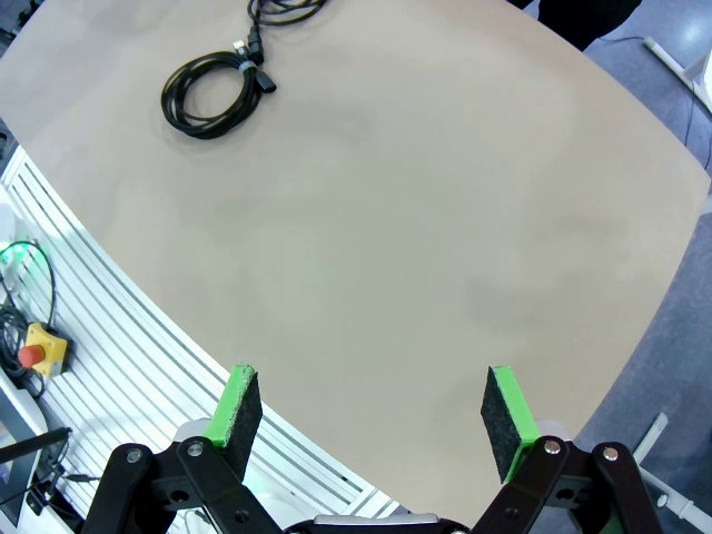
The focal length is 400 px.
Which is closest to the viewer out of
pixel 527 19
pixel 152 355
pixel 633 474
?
pixel 633 474

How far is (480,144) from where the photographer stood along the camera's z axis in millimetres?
429

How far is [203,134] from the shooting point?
1.431 feet

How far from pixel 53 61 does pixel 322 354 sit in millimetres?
679

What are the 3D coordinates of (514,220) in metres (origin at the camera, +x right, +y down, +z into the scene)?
(0.173, -0.060, 0.421)

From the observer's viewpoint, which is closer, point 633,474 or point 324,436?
point 633,474

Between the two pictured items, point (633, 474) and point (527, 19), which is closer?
point (633, 474)

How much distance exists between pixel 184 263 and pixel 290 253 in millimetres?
131

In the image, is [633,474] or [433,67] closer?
[633,474]

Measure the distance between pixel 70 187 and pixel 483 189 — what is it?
551 millimetres

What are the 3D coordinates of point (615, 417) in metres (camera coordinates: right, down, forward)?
(0.949, 0.525, 1.212)

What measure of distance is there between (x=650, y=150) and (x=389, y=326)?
41.0 centimetres

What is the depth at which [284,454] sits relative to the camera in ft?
1.853

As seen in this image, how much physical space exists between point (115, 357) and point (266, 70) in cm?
51.9

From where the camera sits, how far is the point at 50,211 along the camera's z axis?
2.054 feet

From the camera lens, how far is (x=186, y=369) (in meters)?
0.584

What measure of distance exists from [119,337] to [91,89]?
40.8 cm

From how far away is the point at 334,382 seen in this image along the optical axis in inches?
16.71

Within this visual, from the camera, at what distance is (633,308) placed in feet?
1.325

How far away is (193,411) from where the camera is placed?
1.903ft

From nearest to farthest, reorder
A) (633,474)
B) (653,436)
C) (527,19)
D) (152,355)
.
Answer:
(633,474)
(527,19)
(152,355)
(653,436)

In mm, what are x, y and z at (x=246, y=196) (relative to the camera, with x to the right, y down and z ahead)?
(-127, -90, 444)

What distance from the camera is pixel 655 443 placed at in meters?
1.185
